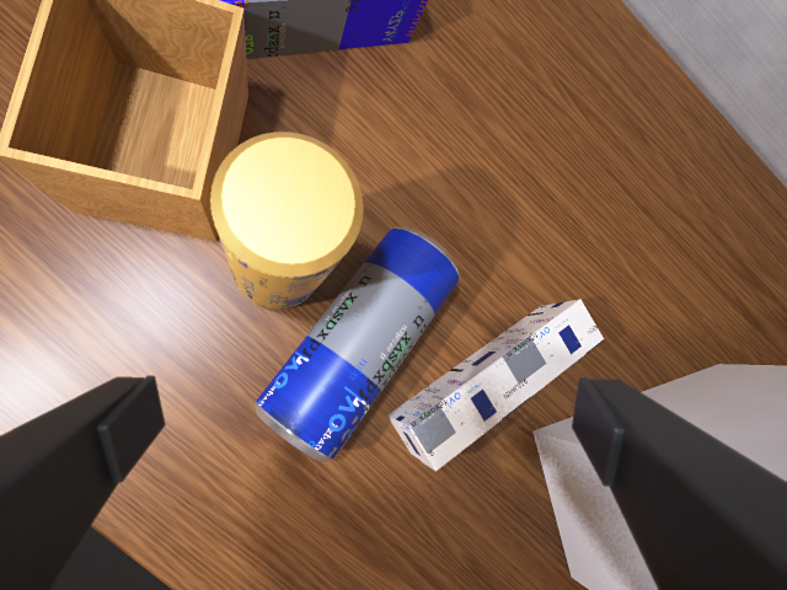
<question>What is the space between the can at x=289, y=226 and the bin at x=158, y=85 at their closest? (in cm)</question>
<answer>1.3 cm</answer>
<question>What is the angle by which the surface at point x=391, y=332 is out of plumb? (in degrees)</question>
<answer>75 degrees</answer>
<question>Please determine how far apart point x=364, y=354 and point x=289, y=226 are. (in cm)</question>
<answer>10.2 cm</answer>
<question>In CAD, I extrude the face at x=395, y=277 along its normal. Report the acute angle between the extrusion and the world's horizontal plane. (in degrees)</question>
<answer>69 degrees</answer>
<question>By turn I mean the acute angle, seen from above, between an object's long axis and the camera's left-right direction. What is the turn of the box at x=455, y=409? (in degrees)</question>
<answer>33 degrees</answer>
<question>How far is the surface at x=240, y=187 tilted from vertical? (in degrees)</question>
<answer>90 degrees</answer>
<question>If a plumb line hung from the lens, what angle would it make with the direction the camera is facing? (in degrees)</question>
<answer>17 degrees</answer>
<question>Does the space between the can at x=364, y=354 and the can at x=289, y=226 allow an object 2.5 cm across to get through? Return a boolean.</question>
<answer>false</answer>
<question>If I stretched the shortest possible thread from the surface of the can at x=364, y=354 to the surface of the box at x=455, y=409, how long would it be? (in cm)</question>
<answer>1.9 cm</answer>
